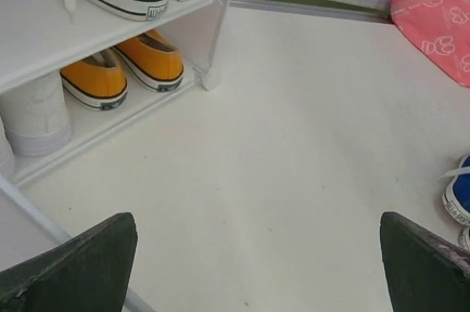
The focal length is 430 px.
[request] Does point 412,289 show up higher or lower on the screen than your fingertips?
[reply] In the 2D image, point 412,289 appears lower than the fingertips.
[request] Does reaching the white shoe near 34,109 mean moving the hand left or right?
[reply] Looks like left.
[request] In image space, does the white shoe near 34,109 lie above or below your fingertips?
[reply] In the photo, the white shoe near 34,109 is above the fingertips.
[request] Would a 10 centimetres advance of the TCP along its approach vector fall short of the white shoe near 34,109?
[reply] Yes
